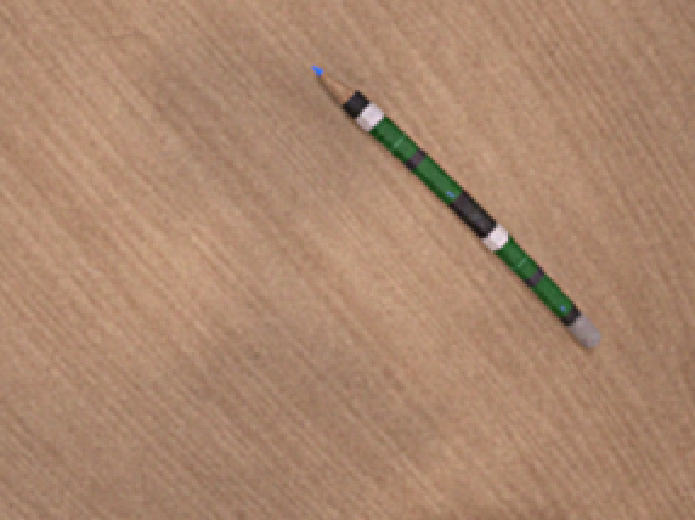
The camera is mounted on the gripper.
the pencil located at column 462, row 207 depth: 0.181 metres
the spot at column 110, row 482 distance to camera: 0.192 metres
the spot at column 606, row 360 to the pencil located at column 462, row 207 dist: 0.075 metres
